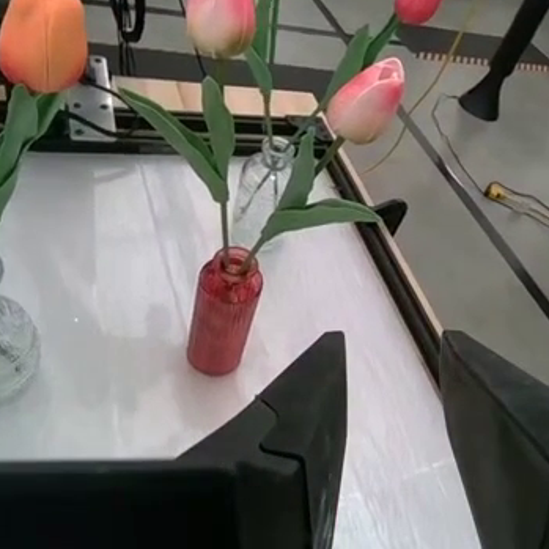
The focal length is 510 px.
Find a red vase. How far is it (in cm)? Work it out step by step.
Location: (228, 294)
Edges: (195, 306), (252, 316)
Apparent span = sqrt((252 - 195)^2 + (316 - 306)^2) = 58 px
Real span: about 4.7 cm
Distance from the camera = focal length * real span / apparent span = 510 * 4.7 / 58 = 41.3 cm
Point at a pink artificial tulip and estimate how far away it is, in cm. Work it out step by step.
Location: (364, 103)
Edges: (337, 134), (401, 69)
Apparent span = sqrt((401 - 337)^2 + (134 - 69)^2) = 91 px
Real span: about 4.4 cm
Distance from the camera = focal length * real span / apparent span = 510 * 4.4 / 91 = 24.7 cm
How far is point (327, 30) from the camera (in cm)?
318.0
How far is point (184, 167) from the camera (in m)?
0.667
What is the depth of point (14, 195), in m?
0.551
